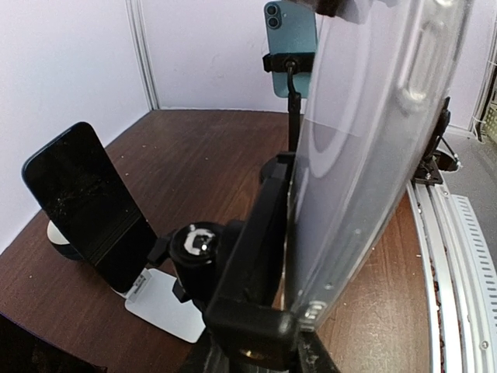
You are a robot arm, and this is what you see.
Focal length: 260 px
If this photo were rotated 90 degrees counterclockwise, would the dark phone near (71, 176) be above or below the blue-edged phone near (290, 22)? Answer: below
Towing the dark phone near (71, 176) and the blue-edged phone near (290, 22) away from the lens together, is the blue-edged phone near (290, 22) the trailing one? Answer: no
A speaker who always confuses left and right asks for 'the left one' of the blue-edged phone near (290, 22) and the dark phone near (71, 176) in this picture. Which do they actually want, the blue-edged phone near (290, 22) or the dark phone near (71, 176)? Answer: the blue-edged phone
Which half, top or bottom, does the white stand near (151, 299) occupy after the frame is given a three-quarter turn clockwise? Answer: bottom
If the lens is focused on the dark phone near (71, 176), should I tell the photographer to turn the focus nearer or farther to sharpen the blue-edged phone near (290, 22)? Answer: farther
